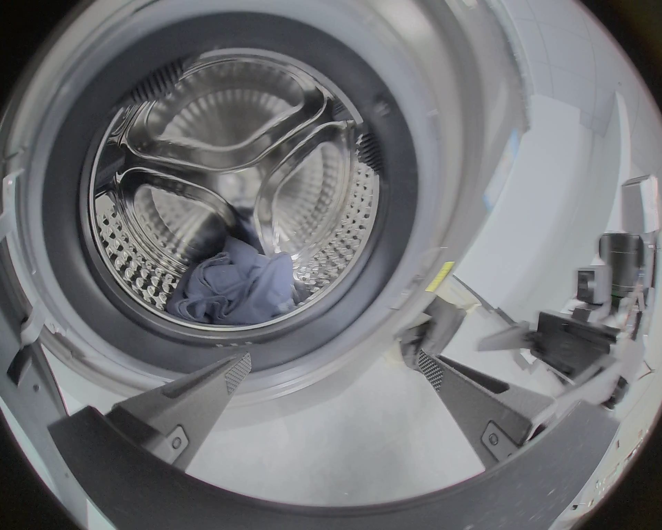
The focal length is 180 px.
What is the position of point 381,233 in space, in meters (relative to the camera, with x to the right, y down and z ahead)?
(0.057, -0.035, 0.195)

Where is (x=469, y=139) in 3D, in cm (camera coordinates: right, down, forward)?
(12.5, -11.4, 11.6)

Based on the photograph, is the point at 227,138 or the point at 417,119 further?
the point at 227,138

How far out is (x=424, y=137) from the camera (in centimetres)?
9.6

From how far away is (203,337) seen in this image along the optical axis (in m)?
0.19

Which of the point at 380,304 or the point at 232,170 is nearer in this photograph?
the point at 380,304

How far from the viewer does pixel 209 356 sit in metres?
0.17

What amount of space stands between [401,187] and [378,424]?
25.32 inches

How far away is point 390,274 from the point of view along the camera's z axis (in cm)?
19.3

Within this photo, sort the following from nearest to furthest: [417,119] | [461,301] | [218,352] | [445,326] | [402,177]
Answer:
1. [417,119]
2. [402,177]
3. [218,352]
4. [445,326]
5. [461,301]

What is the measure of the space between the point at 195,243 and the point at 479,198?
49.9cm

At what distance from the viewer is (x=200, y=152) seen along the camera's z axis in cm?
24.5

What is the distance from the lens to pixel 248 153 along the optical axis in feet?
0.93

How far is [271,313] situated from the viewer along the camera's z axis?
0.878 ft

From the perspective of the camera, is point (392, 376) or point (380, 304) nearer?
point (380, 304)

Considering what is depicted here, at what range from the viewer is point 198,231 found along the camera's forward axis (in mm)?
322

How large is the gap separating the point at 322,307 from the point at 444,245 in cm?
18.6

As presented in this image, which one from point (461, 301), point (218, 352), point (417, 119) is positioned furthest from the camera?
point (461, 301)

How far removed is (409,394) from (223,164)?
0.90m

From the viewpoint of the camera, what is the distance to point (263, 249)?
39.1cm

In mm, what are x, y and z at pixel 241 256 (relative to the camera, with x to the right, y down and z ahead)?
(-163, -15, 309)

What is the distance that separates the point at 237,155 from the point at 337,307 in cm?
32.2

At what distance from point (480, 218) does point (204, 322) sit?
419 mm
